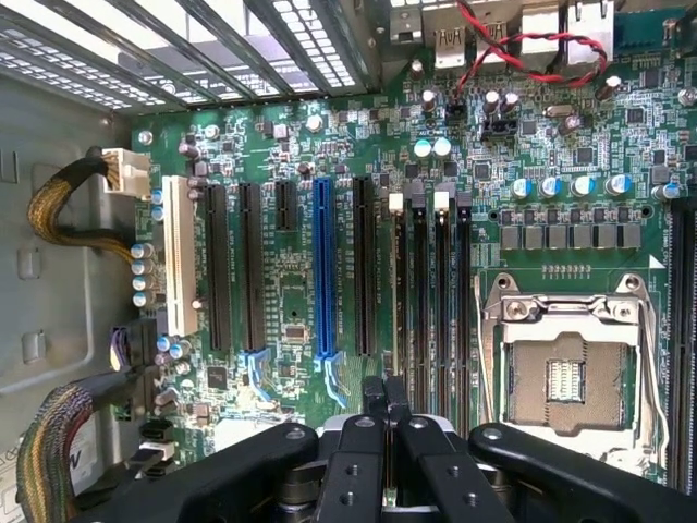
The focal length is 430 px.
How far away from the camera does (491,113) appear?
0.20m

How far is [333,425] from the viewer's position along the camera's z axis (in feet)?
0.38

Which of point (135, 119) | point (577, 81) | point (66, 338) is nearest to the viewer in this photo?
point (577, 81)

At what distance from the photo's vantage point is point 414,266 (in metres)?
0.21

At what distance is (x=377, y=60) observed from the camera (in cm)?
20.1

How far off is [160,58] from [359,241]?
0.383 feet

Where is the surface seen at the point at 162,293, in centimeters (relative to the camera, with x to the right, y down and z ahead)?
(-10.6, 1.6, 24.6)

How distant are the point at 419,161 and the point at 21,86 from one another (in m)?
0.18

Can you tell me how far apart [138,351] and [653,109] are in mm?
280

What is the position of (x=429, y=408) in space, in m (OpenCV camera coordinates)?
(0.041, 0.071, 0.214)

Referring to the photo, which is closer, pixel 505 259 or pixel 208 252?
pixel 505 259

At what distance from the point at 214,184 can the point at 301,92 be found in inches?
2.59

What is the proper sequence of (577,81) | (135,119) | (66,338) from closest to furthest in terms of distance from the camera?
(577,81)
(66,338)
(135,119)

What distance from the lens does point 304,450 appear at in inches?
3.88

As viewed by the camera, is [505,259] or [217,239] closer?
[505,259]

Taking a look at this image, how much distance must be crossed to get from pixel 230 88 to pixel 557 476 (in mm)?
206

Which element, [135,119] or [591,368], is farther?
[135,119]

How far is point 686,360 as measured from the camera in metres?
0.19

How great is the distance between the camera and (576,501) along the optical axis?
0.08 metres

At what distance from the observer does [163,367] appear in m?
0.25

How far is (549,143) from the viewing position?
0.653 ft

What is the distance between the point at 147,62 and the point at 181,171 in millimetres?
71

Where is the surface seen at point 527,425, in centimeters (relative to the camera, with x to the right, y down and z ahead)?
(8.7, 7.6, 20.5)
